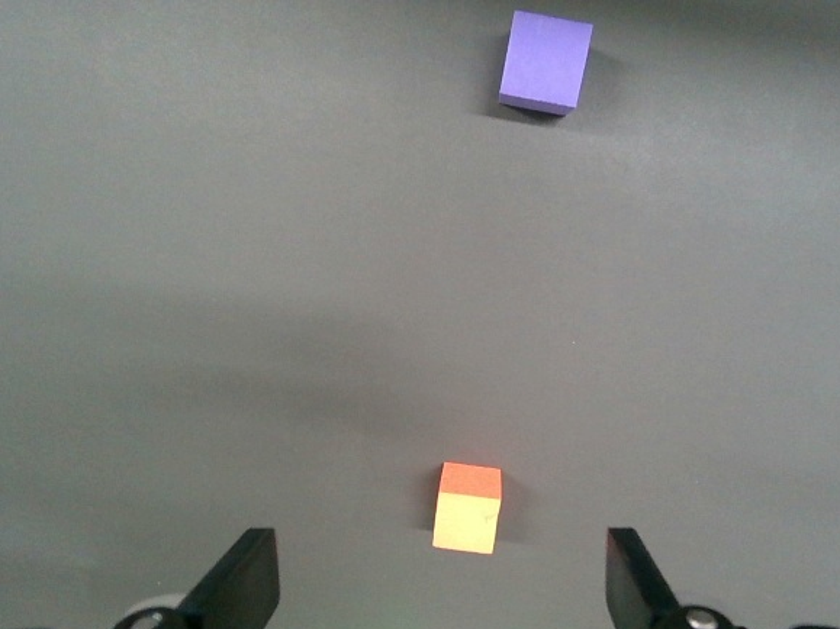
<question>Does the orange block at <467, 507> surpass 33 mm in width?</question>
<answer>yes</answer>
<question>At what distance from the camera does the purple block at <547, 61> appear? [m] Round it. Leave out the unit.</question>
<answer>0.43</answer>
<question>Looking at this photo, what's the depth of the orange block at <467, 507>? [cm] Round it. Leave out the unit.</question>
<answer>54</answer>
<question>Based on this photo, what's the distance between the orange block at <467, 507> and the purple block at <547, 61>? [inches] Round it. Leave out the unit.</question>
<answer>16</answer>
